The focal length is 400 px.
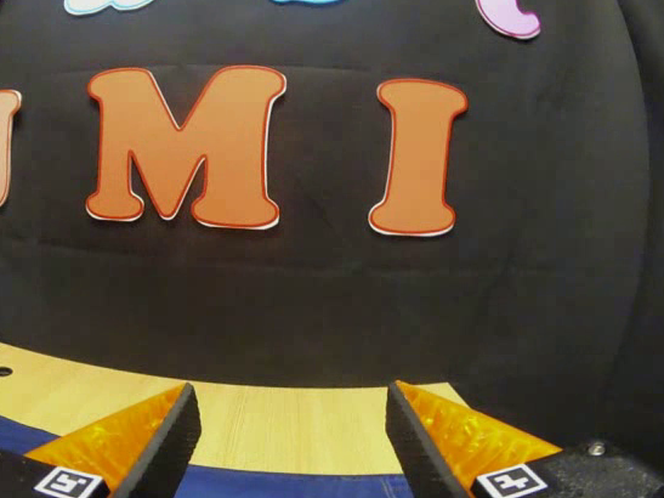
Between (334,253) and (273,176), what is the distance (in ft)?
0.556

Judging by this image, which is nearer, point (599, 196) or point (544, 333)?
point (599, 196)

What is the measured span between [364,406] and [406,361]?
0.127 metres

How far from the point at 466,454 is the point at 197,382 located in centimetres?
72.2

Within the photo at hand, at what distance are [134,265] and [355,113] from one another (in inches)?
18.21

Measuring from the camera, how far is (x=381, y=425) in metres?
0.614

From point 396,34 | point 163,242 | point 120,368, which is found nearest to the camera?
point 396,34

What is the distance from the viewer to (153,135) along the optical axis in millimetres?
524

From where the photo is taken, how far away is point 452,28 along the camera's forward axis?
20.17 inches

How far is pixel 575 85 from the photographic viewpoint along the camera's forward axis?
555 mm

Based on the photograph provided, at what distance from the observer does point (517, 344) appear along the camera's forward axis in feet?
2.404

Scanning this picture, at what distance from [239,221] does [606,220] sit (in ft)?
2.345

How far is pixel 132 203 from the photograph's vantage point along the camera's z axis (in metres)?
0.556

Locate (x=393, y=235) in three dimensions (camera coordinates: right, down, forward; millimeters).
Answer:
(101, -25, 621)

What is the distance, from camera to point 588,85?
555mm

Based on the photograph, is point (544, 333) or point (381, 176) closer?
point (381, 176)

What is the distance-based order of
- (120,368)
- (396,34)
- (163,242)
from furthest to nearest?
1. (120,368)
2. (163,242)
3. (396,34)

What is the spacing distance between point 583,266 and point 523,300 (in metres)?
0.158

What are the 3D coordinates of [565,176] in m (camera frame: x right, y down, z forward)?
(0.439, -0.140, 0.612)

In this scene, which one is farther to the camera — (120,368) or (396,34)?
(120,368)

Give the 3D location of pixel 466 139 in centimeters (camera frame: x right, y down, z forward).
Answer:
(22.3, -19.6, 57.6)

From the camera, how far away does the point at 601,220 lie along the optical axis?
0.643 meters

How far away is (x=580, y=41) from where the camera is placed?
525 mm
